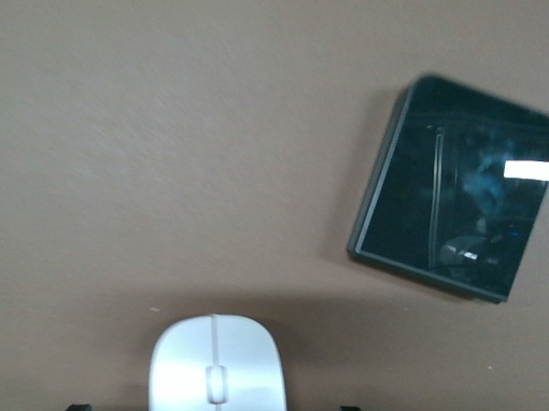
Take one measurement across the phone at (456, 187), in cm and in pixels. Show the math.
Real size: about 8.0 cm
Endpoints: (424, 281), (489, 94)
Apparent size = sqrt((489 - 424)^2 + (281 - 94)^2) = 198 px
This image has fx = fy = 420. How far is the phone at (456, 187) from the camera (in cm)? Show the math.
Depth = focal length * real size / apparent size = 420 * 8.0 / 198 = 17.0 cm
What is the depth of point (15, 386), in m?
0.19
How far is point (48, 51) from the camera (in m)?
0.18
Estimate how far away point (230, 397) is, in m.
0.16
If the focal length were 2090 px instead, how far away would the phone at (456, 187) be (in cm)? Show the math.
Depth = focal length * real size / apparent size = 2090 * 8.0 / 198 = 84.4 cm
